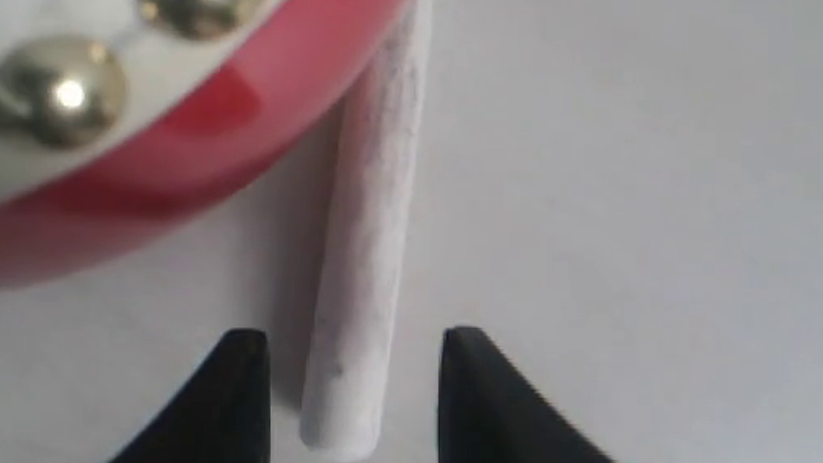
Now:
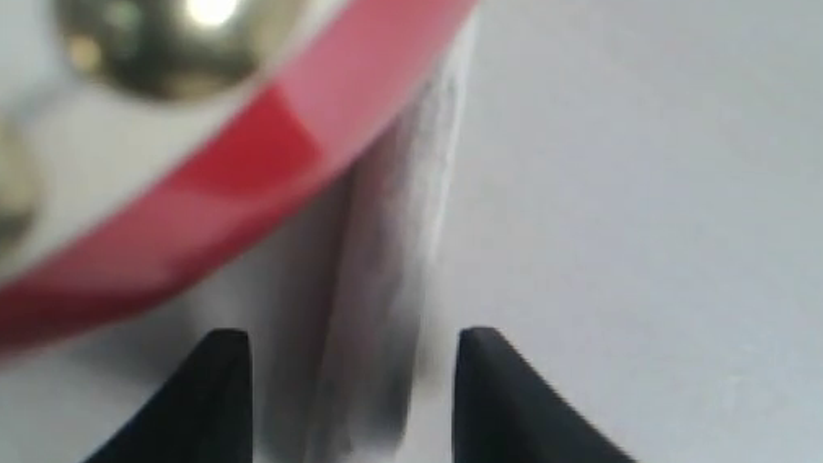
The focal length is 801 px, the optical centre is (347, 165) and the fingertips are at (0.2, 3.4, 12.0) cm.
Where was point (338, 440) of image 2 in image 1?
[331, 366]
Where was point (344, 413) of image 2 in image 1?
[336, 343]
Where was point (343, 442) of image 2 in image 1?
[335, 367]
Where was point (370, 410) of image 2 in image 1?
[359, 341]
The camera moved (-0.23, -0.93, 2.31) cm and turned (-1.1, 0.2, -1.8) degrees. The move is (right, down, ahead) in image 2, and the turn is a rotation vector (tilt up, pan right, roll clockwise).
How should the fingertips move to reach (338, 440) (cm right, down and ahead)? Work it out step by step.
Same point in image 1: (331, 366)
Lens distortion: small
Without the rotation = (331, 366) rotated by (1.1, -0.2, 1.8) degrees = (322, 349)
Shift in y = 349 - 440 = -91 px
Pixels from centre = 349 - 165 = 184 px
Depth = (focal length * move down - pixels from centre * move ahead) / shift = (801 * (-0.93) - 184 * 2.31) / (-91) = (-744.93 - 425.04) / (-91) = -1169.97 / (-91) = 12.9 cm
Right of the camera = (x - centre x) * depth / focal length = (338 - 347) * 12.9 / 801 = -0.1 cm
Down from the camera = (y - centre y) * depth / focal length = (440 - 165) * 12.9 / 801 = 4.4 cm
From the fingertips = (right, down, depth) - fingertips = (-0.1, 4.4, 12.9) - (0.2, 3.4, 12.0) = (-0.3, 1.0, 0.9) cm
Between the fingers? maybe
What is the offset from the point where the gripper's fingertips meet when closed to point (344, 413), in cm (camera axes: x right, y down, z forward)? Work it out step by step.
Same point in image 1: (336, 343)
Lens distortion: small
Without the rotation = (336, 343) rotated by (1.1, -0.2, 1.8) degrees = (328, 326)
Shift in y = 326 - 413 = -87 px
Pixels from centre = 326 - 165 = 161 px
Depth = (focal length * move down - pixels from centre * move ahead) / shift = (801 * (-0.93) - 161 * 2.31) / (-87) = (-744.93 - 371.91) / (-87) = -1116.84 / (-87) = 12.8 cm
Right of the camera = (x - centre x) * depth / focal length = (344 - 347) * 12.8 / 801 = 0.0 cm
Down from the camera = (y - centre y) * depth / focal length = (413 - 165) * 12.8 / 801 = 4.0 cm
From the fingertips = (right, down, depth) - fingertips = (0.0, 4.0, 12.8) - (0.2, 3.4, 12.0) = (-0.2, 0.6, 0.8) cm
Between the fingers? maybe
